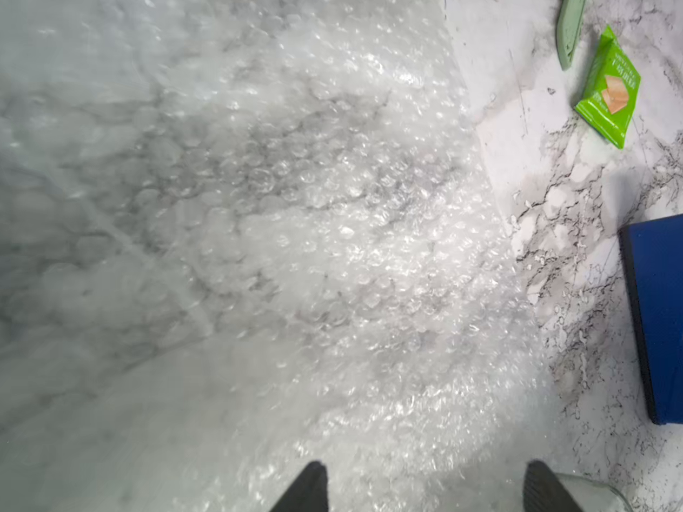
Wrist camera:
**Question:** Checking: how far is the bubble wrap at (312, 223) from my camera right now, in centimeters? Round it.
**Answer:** 16 centimeters

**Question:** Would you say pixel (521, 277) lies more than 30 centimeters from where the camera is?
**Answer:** No

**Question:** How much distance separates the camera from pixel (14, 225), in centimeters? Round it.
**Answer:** 13 centimeters

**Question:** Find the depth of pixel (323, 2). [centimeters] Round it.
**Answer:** 18 centimeters

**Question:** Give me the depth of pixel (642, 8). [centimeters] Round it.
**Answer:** 31 centimeters

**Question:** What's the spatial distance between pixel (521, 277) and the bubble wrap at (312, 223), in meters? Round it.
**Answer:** 0.13 meters

